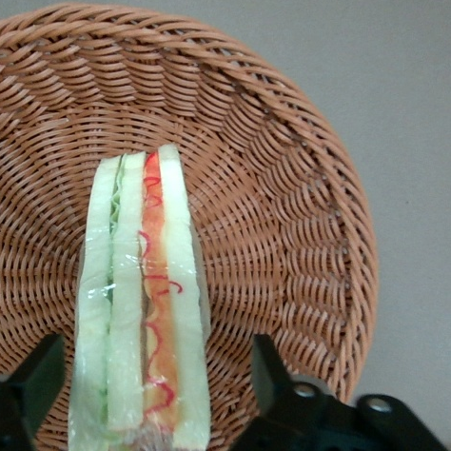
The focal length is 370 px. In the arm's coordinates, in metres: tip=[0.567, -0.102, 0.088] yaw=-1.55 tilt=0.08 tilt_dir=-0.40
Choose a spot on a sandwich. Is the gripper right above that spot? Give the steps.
Sandwich: at (143, 309)
Where the gripper would land: (160, 345)
Error right in the image ≈ -0.007 m
Error up in the image ≈ 0.020 m
Image right, in the arm's axes = (cos(yaw), sin(yaw)) = (cos(-1.55), sin(-1.55)) = (0.021, -1.000)
Image up, in the arm's axes = (-sin(yaw), cos(yaw)) = (1.000, 0.021)
Move = error right × image right + error up × image up = -0.007 × (0.021, -1.000) + 0.020 × (1.000, 0.021) = (0.020, 0.007) m
Goal = tip + move = (0.567, -0.102) + (0.020, 0.007) = (0.587, -0.095) m
Distance to move = √(0.020² + 0.007²) = 0.021 m
Lined up (within 0.02 m)? 0.021 ≥ 0.02, so no
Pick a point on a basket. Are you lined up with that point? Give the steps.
Basket: at (281, 185)
Where the gripper would land: (160, 345)
Error right in the image ≈ 0.071 m
Error up in the image ≈ 0.072 m
Image right, in the arm's axes = (cos(yaw), sin(yaw)) = (cos(-1.55), sin(-1.55)) = (0.021, -1.000)
Image up, in the arm's axes = (-sin(yaw), cos(yaw)) = (1.000, 0.021)
Move = error right × image right + error up × image up = 0.071 × (0.021, -1.000) + 0.072 × (1.000, 0.021) = (0.073, -0.069) m
Goal = tip + move = (0.567, -0.102) + (0.073, -0.069) = (0.640, -0.171) m
Distance to move = √(0.073² + (-0.069)²) = 0.100 m
Lined up (within 0.02 m)? 0.100 ≥ 0.02, so no
